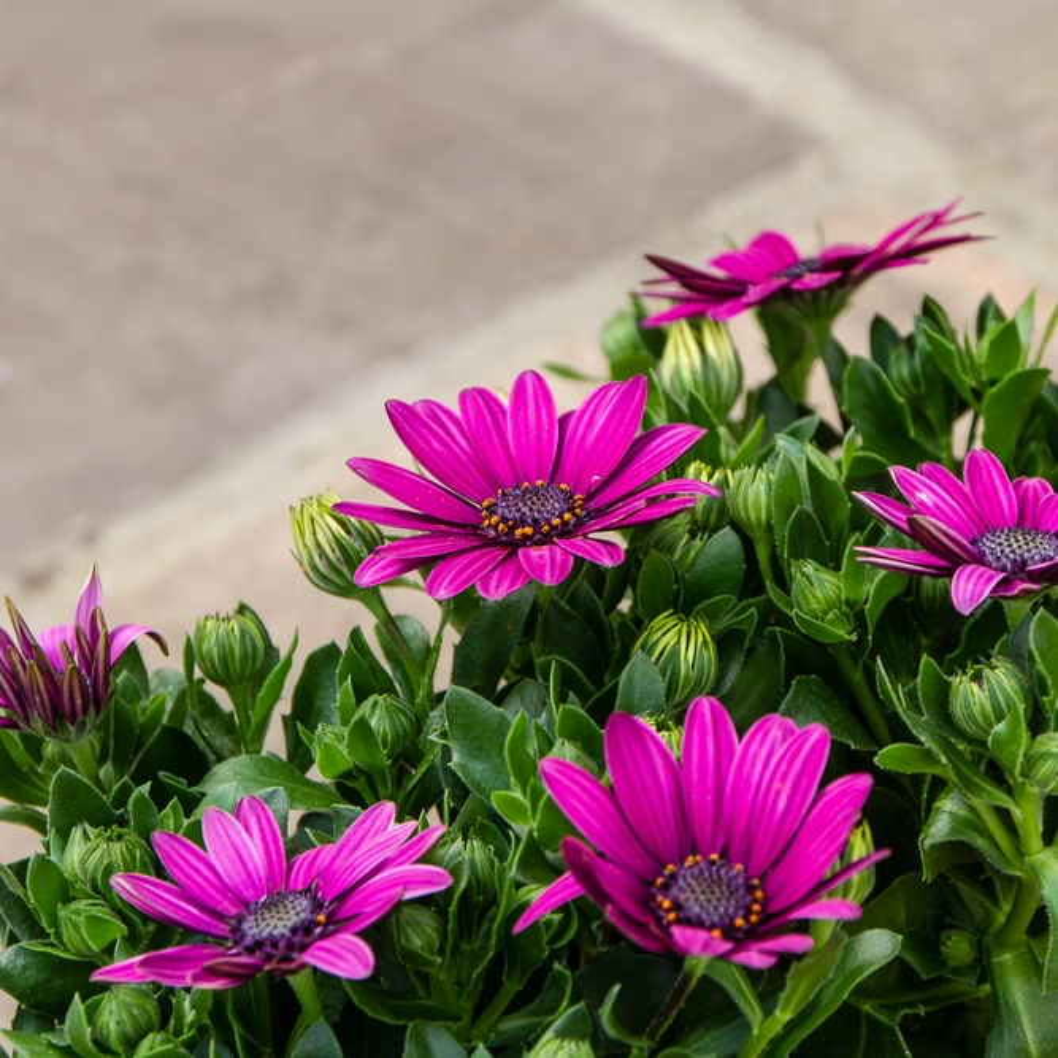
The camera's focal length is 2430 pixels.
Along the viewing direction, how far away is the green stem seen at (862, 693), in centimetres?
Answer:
35.5 cm
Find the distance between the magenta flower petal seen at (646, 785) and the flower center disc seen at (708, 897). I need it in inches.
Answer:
0.6 in
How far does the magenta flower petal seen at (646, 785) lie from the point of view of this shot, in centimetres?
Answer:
30.4 cm
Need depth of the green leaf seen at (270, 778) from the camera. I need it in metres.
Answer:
0.351 m
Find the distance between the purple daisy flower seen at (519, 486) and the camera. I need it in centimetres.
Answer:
35.8 cm
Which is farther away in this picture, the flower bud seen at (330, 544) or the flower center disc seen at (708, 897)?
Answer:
the flower bud
